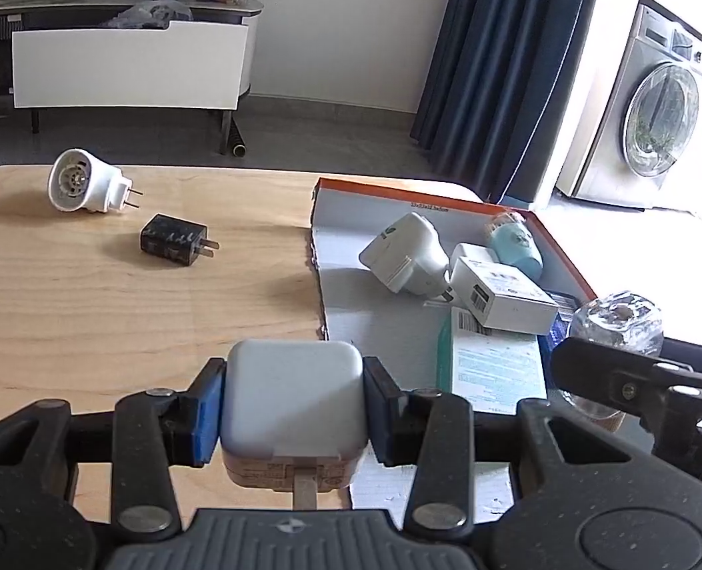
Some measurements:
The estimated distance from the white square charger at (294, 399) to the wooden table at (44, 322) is 249 mm.
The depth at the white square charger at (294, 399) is 124 mm.
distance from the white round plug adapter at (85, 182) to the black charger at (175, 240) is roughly 104 mm
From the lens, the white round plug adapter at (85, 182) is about 370 mm away.
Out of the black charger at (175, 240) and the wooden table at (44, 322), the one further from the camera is the black charger.
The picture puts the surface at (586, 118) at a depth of 1590 mm.
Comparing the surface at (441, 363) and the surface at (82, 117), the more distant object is the surface at (82, 117).
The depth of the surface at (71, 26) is 976 mm.
